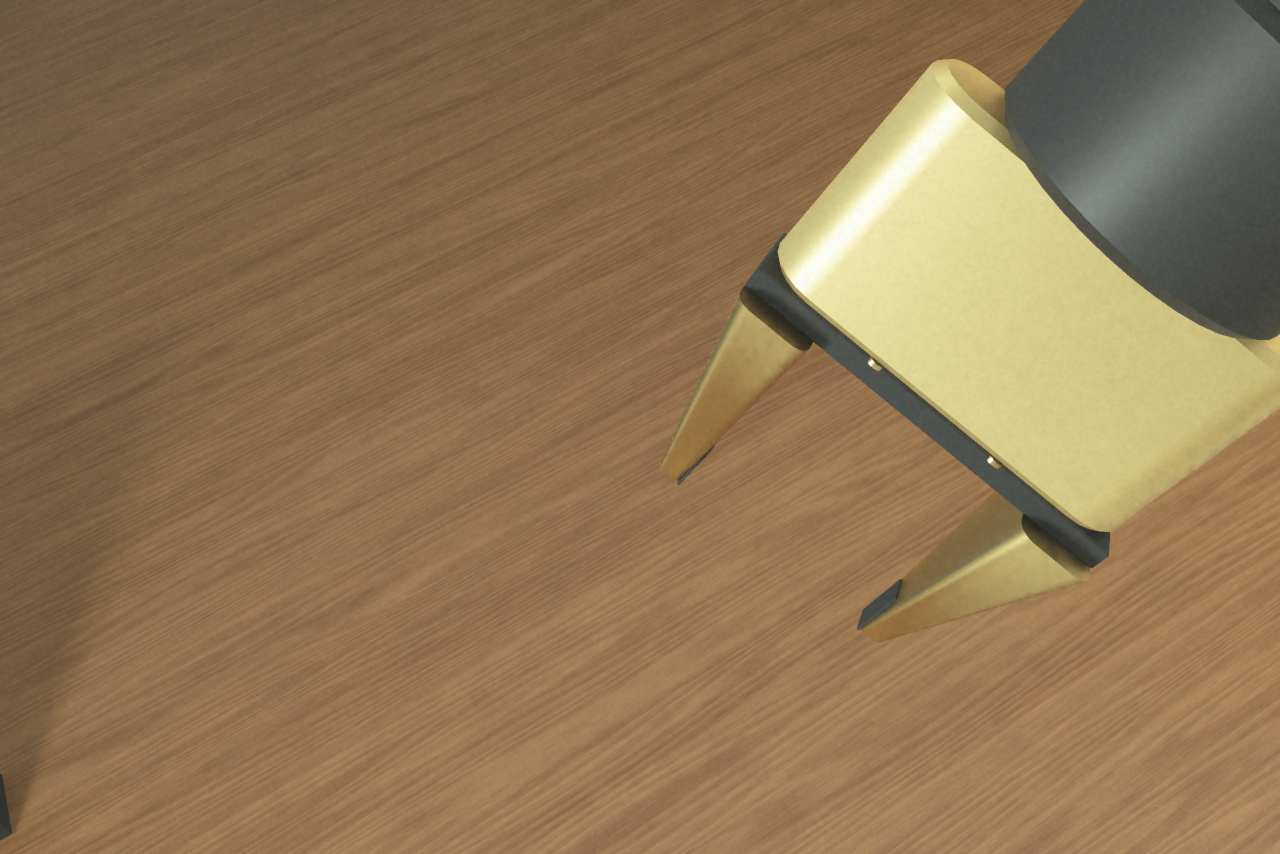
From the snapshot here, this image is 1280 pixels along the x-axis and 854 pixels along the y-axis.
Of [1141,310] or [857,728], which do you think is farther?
[857,728]

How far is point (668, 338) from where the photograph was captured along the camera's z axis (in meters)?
1.754

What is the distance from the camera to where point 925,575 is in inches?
11.32

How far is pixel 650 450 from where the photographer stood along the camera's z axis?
62.91 inches

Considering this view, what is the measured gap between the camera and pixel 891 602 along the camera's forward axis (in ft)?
0.964

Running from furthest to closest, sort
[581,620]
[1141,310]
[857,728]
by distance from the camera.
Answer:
[581,620] > [857,728] > [1141,310]

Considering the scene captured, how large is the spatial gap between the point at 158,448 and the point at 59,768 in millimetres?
543

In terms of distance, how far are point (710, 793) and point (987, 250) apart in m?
1.082

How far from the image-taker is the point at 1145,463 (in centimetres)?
24.3

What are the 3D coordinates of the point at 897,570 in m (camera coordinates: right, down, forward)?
(0.303, 0.169, 1.383)

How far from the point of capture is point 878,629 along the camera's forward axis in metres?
0.298

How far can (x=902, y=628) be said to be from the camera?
0.293 metres

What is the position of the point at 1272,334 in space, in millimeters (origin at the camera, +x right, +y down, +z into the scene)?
(116, -17, 215)

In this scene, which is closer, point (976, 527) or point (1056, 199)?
point (1056, 199)

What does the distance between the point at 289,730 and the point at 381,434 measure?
1.594 ft

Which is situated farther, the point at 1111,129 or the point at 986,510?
the point at 986,510

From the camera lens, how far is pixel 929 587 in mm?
281

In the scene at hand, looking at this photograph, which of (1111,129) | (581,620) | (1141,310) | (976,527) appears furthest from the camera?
(581,620)

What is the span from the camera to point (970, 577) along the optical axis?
0.888ft

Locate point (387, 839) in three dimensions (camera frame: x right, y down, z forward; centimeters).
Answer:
(-27.2, 44.4, 126.5)

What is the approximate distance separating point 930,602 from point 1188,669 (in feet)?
3.574

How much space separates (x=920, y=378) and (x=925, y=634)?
112.1cm

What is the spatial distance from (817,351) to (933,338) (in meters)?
1.441
